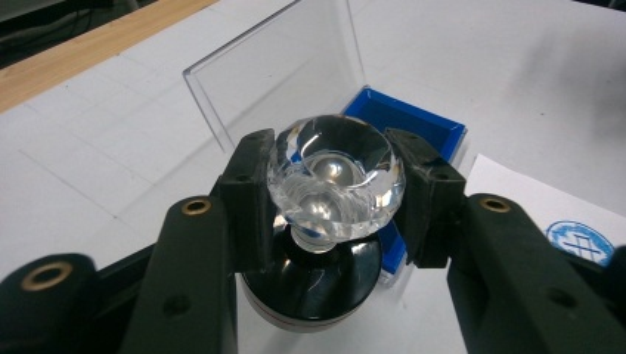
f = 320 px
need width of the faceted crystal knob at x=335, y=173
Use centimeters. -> Maybe 3.9 centimeters.
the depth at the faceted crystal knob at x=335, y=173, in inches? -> Approximately 3.8 inches.
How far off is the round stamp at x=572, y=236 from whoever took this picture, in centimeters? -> Around 19.8 centimeters.
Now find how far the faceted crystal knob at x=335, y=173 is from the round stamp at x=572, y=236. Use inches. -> Straight line: 7.5 inches.
